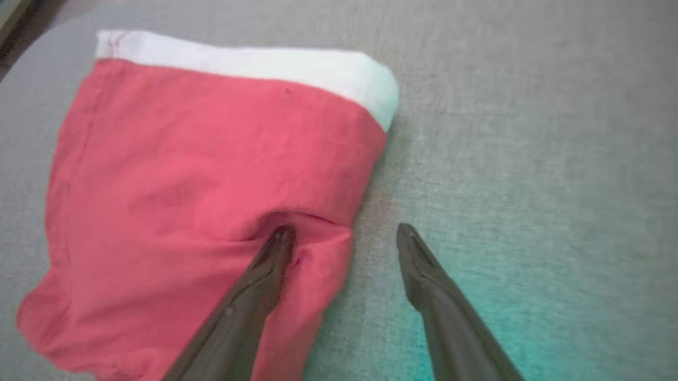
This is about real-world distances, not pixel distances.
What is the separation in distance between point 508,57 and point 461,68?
21mm

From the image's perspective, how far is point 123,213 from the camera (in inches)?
3.91

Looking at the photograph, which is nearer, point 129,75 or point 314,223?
point 314,223

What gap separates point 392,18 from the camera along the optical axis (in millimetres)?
141

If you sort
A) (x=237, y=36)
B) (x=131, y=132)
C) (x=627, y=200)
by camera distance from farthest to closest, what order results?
(x=237, y=36), (x=131, y=132), (x=627, y=200)

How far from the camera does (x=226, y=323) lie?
0.213ft

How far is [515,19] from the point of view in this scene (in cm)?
12.0

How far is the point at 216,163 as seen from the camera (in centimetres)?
9.9

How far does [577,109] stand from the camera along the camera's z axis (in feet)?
0.329

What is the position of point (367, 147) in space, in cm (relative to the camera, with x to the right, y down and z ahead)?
(1.1, -2.4, 9.9)

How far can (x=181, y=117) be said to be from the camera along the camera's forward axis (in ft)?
0.353

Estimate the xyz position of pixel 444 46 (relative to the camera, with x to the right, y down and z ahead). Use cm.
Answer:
(5.1, -8.1, 12.5)

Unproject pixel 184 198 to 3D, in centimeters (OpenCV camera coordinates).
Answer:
(-6.0, -0.5, 9.9)

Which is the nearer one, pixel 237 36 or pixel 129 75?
pixel 129 75

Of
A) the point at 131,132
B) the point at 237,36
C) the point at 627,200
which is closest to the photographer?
the point at 627,200

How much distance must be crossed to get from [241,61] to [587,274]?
0.156 metres

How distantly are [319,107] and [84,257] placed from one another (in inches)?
4.52

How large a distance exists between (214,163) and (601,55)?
16.6cm

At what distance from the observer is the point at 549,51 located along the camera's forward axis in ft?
0.363

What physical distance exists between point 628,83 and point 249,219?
0.157 m

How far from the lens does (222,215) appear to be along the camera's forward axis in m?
0.092

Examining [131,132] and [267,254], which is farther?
[131,132]

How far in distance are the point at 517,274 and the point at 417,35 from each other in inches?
4.82
